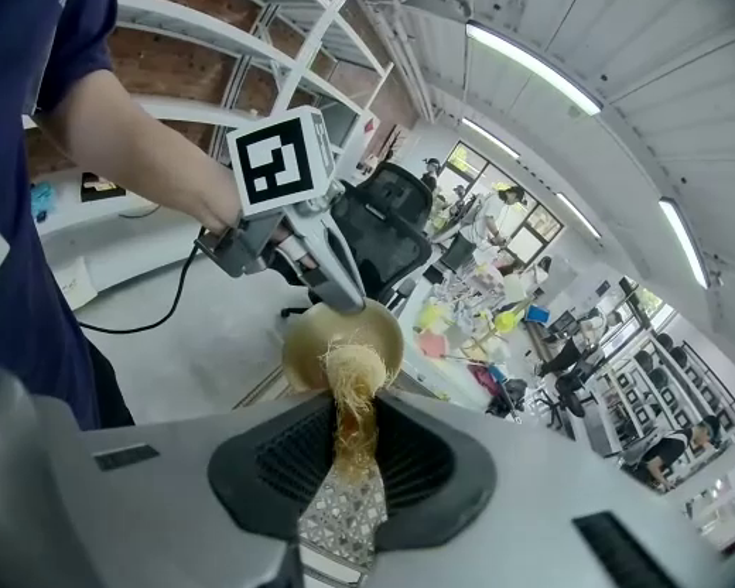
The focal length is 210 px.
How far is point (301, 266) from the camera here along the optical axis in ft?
0.606

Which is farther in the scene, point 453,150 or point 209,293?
point 453,150

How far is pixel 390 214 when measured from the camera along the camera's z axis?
757 mm

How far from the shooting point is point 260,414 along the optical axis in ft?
0.226

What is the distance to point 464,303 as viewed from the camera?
0.914 metres

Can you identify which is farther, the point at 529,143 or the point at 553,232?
the point at 553,232

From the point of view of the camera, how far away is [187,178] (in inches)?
5.15

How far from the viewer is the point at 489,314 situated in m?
0.938

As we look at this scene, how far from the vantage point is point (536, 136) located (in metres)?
2.266

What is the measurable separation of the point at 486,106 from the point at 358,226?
3461 mm

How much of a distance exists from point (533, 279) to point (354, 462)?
5015 millimetres

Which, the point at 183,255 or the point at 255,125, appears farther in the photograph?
the point at 183,255

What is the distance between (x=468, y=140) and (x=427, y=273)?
15.289 feet

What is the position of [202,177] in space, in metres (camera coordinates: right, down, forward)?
(-0.138, -0.097, 0.137)

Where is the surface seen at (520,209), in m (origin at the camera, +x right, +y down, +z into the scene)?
(3.478, -1.841, 4.044)

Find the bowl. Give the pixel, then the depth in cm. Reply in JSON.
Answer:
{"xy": [345, 335], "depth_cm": 22.8}

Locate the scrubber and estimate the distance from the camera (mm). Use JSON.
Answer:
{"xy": [354, 395], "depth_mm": 98}

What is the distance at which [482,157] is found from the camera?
3931 millimetres

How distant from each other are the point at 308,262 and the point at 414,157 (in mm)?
5131
